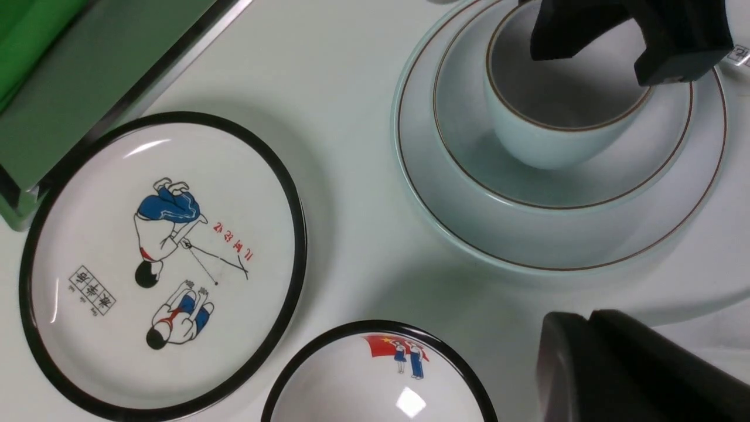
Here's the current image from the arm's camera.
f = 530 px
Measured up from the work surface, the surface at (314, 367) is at 4.4cm.
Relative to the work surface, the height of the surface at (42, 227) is 2.2cm.
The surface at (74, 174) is 2.3cm above the work surface.
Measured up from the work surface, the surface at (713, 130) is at 1.6cm.
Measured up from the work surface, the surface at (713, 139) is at 1.5cm.
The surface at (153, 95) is 0.0cm above the work surface.
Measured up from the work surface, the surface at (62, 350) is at 1.5cm.
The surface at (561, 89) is 1.9cm above the work surface.
